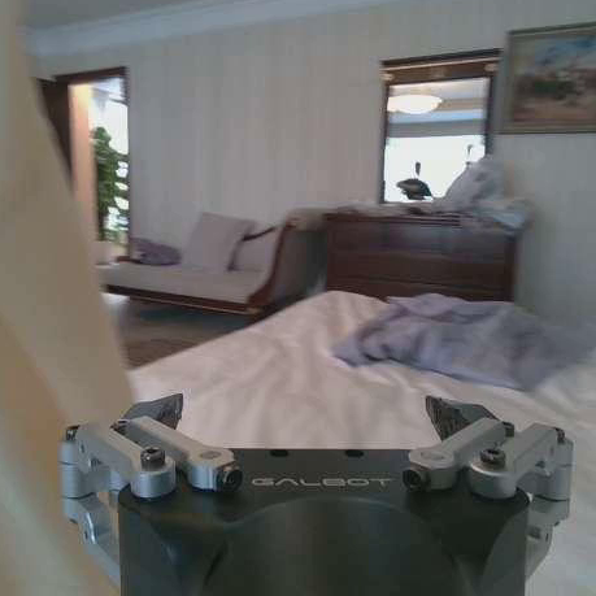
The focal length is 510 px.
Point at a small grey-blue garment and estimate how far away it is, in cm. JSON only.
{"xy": [474, 342], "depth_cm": 105.1}
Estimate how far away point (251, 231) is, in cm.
400.4
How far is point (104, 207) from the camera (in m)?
5.495
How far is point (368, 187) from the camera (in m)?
3.585
